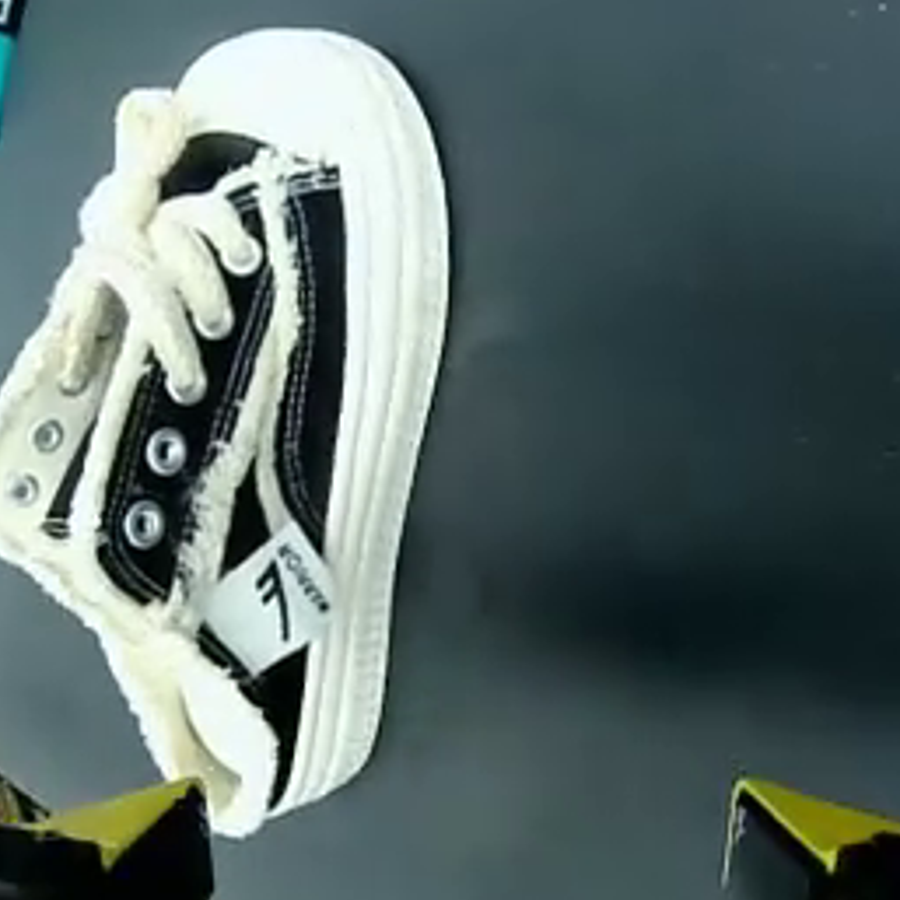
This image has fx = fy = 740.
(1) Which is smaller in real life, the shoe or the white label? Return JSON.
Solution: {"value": "white label"}
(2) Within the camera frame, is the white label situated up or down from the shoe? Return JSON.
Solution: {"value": "down"}
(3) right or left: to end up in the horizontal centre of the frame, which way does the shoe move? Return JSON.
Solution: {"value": "right"}
